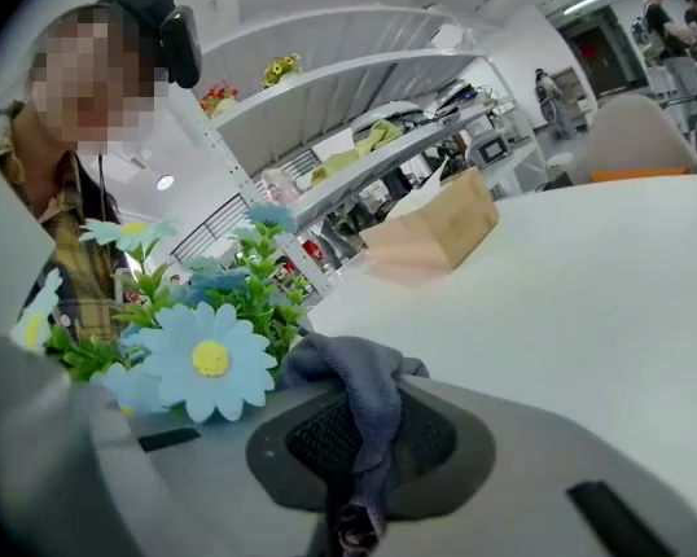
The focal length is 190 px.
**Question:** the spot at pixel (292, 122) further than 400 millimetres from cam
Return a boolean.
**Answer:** True

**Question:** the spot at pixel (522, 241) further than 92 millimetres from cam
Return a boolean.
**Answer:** True

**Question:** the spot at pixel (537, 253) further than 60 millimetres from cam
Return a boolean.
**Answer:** True

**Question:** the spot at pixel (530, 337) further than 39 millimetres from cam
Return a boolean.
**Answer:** True

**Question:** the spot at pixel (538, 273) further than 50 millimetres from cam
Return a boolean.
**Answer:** True

